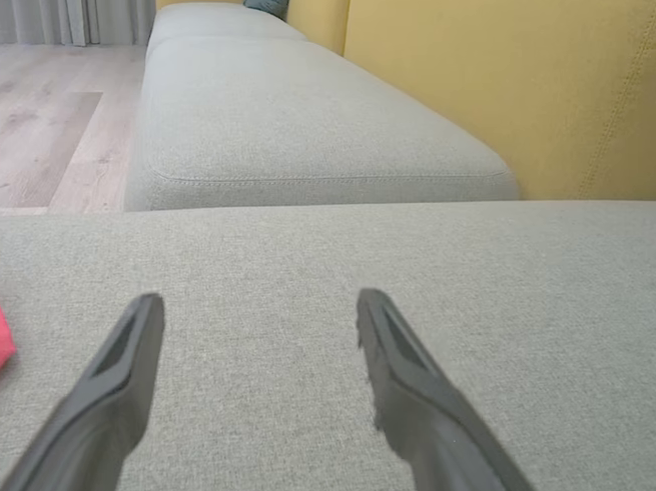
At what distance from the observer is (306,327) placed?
303mm

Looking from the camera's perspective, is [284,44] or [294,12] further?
[294,12]

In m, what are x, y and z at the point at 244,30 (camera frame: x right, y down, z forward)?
(-0.289, -0.747, 1.695)

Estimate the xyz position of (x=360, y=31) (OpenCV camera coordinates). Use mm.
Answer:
(91, -632, 1489)

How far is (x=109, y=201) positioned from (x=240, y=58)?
50.8cm

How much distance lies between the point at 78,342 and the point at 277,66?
3.096ft

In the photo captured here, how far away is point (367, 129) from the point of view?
75.8 cm

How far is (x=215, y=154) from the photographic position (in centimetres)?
64.8

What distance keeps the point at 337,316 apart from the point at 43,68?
115.86 inches

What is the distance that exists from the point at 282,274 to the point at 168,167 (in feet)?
1.141

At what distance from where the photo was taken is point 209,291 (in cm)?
32.7

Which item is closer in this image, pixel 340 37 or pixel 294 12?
pixel 340 37

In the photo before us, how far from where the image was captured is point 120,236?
39.0 centimetres

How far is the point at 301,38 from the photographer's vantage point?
5.639 feet

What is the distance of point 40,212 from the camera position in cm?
115.2

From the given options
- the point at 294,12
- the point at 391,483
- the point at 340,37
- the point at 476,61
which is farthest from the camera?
the point at 294,12

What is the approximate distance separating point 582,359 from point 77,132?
181.1 centimetres

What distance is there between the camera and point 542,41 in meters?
0.782

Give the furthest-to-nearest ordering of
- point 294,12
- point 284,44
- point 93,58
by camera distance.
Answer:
1. point 93,58
2. point 294,12
3. point 284,44

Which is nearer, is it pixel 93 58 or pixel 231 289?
pixel 231 289

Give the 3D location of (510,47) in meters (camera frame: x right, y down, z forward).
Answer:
(0.292, -0.322, 0.848)

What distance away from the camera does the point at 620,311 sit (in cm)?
35.8

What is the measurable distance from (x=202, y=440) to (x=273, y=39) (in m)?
1.479
